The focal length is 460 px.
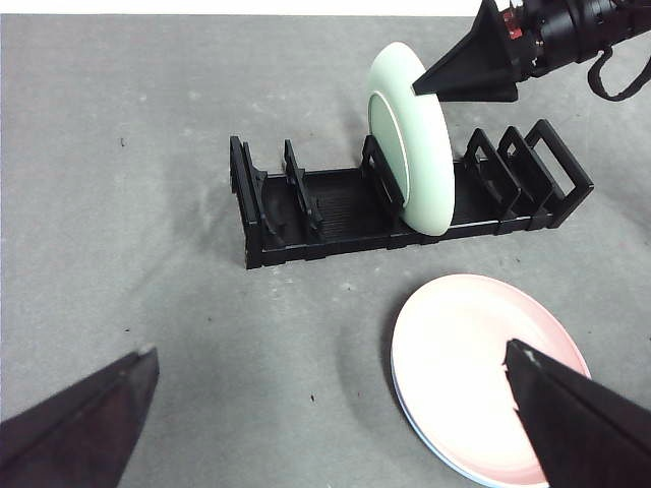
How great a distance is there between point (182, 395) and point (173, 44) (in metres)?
0.522

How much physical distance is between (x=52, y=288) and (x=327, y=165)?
335 millimetres

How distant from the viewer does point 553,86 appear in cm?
79.8

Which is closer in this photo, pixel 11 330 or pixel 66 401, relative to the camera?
pixel 66 401

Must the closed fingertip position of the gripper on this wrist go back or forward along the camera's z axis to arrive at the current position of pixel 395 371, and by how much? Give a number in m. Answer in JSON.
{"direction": "forward", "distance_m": 0.293}

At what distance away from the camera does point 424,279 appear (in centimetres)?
52.0

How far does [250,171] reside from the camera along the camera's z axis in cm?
46.2

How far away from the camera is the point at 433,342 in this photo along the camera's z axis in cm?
46.0

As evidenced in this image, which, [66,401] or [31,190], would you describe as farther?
[31,190]

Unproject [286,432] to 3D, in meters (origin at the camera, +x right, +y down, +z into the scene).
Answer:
(-0.041, 0.163, 0.400)

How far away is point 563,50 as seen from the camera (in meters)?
0.359

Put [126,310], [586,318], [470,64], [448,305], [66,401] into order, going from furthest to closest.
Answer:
[586,318], [448,305], [126,310], [470,64], [66,401]

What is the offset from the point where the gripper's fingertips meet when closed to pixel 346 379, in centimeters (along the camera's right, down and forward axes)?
(1.1, 9.8, 31.3)

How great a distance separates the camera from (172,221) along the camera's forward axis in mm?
505

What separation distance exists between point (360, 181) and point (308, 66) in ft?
0.808

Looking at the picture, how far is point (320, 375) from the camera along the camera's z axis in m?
0.434

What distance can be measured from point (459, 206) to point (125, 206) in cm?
39.3

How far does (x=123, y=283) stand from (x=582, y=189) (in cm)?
51.6

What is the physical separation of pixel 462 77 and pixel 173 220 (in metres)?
0.327

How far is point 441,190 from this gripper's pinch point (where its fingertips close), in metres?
0.311

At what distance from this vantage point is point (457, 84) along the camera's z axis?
0.377m

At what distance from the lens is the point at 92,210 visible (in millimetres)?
495

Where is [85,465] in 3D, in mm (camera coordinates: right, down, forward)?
(-50, 44, 93)

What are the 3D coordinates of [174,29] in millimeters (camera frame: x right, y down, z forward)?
(-241, -326, 705)

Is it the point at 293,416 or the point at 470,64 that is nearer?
the point at 470,64

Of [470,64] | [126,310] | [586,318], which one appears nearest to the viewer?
[470,64]

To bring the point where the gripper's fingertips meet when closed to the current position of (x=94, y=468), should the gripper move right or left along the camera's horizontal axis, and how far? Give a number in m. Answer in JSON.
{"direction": "left", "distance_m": 0.050}
